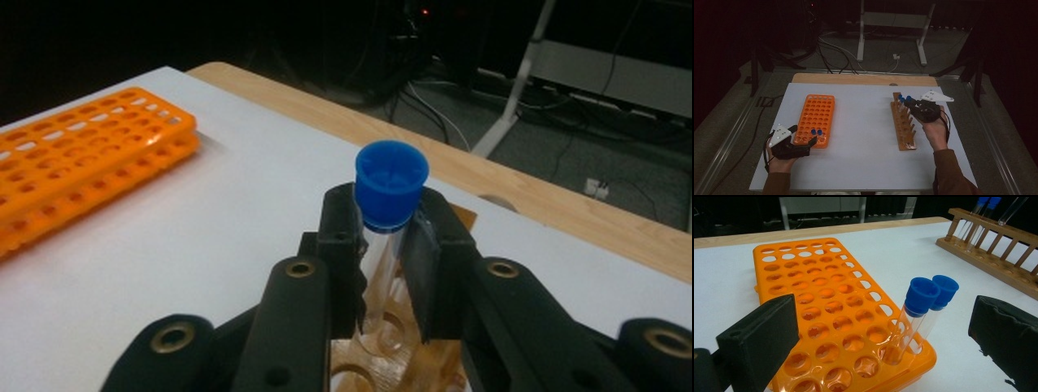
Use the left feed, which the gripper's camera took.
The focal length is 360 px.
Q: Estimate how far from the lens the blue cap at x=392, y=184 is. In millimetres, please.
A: 73 millimetres
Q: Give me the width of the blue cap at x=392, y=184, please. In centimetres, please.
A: 1.3 centimetres
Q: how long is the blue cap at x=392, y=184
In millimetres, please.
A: 19 millimetres
